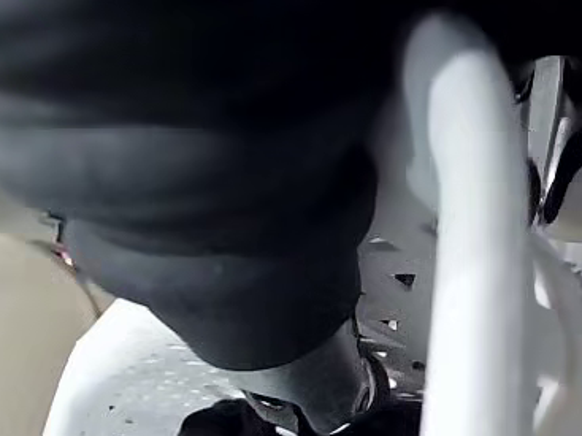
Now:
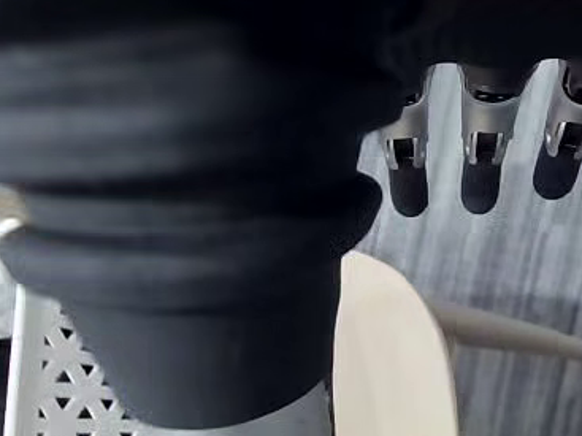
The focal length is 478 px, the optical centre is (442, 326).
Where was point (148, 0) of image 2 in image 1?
on the gripper
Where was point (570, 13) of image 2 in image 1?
on the gripper
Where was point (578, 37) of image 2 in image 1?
on the gripper
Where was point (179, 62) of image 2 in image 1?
on the gripper
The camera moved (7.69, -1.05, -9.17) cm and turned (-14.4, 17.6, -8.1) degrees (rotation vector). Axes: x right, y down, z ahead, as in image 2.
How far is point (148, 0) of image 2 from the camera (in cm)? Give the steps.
Same point in image 1: it moves with the camera, so can't triangulate
Depth by eye ~ 3.5 cm
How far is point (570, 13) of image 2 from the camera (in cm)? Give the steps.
Same point in image 1: it moves with the camera, so can't triangulate
Depth by eye ~ 6.6 cm
